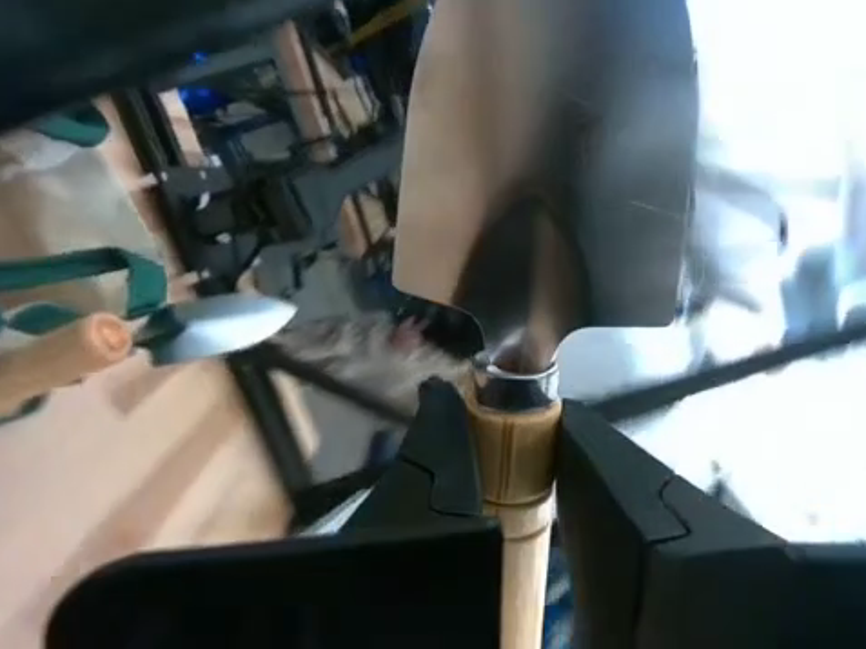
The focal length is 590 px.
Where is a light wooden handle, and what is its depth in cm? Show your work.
Pixel: (80, 348)
Opposite edges: (10, 352), (30, 397)
Span in pixels = sqrt((30 - 10)^2 + (397 - 352)^2) = 49 px
Actual span ≈ 1.6 cm
Distance = focal length * actual span / span in pixels = 590 * 1.6 / 49 = 19.3 cm
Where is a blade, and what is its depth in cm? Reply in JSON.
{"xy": [206, 328], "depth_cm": 29.6}
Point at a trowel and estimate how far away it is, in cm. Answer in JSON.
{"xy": [545, 206], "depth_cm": 10.3}
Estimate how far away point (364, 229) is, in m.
2.064
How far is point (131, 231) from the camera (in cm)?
29.8
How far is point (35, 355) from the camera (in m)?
0.187
